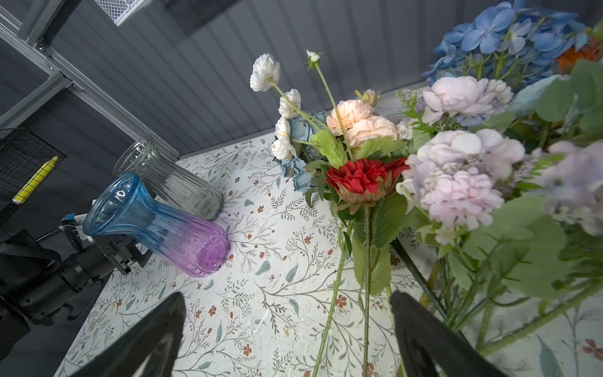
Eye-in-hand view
Which edge should a side-to-side scan start from, left or right, if the vase located at column 183, row 237 is meant to come ahead of the green stem located at column 338, row 112?
left
Sweeping your gaze up the frame from its lower edge, which would you notice first, the vase located at column 183, row 237 or the green stem located at column 338, row 112?
the vase
If you pan a magnifier upward starting at the photo's bottom edge, which of the green stem located at column 338, row 112 or the thick pale-green flower stem located at column 342, row 259 does it pass over first?
the thick pale-green flower stem
If this photo were mirrored by mistake, on which side of the vase located at column 183, row 237 would the thick pale-green flower stem located at column 342, row 259 appear, left or right?
left
